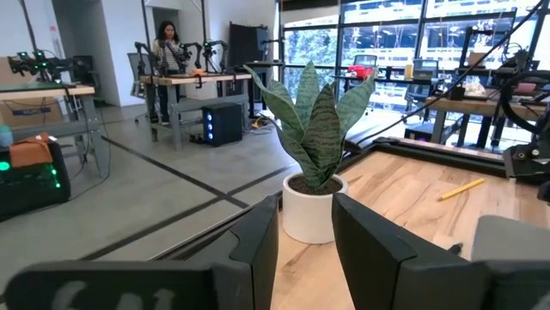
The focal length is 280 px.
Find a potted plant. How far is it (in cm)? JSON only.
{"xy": [318, 120], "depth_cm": 32.3}
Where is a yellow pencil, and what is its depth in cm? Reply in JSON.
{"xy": [479, 181], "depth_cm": 60.0}
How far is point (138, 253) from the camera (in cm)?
167.3
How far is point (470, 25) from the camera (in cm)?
374.3
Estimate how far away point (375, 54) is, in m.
4.43
